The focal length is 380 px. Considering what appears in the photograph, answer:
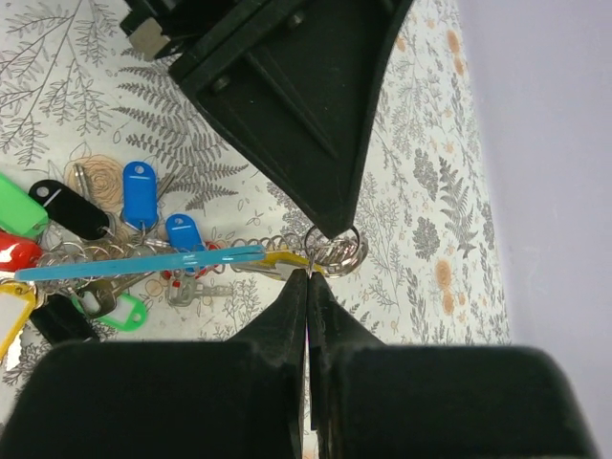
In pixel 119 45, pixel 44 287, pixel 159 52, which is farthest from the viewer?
pixel 119 45

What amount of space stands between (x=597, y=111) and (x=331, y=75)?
0.591 m

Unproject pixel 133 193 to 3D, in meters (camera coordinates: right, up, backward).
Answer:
(-0.120, 0.027, -0.254)

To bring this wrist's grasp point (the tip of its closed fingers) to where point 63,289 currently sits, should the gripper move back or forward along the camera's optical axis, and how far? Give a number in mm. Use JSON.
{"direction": "forward", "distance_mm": 76}

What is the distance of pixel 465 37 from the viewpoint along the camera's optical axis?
0.637 meters

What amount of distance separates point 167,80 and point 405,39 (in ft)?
1.201

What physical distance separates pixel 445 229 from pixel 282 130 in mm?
444

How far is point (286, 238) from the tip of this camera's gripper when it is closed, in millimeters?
192

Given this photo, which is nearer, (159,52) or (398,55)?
(159,52)

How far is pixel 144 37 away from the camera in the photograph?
91 millimetres

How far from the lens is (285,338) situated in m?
0.081

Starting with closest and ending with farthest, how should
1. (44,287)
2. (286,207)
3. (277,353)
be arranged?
(277,353) → (44,287) → (286,207)

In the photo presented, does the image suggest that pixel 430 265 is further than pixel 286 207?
Yes

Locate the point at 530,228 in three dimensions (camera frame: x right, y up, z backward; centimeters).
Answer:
(36.4, 0.9, -61.3)

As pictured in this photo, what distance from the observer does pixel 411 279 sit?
46.1cm

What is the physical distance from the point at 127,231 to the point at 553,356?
66.3cm

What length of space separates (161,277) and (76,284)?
0.053 metres

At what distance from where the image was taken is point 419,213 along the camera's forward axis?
48.7 cm

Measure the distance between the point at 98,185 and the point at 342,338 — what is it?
0.229 metres

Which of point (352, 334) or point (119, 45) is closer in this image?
point (352, 334)

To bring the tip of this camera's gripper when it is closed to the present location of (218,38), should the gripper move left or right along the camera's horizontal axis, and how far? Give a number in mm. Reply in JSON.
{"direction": "left", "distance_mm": 24}

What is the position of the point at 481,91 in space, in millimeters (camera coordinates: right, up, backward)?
(299, 247, -645)

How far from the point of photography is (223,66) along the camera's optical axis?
10.6cm

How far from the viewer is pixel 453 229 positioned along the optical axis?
1.773 feet

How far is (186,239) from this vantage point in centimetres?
27.3

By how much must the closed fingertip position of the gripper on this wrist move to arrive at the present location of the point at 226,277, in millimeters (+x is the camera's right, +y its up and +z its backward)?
(-66, -17, -151)

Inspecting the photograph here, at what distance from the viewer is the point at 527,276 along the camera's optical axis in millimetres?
625
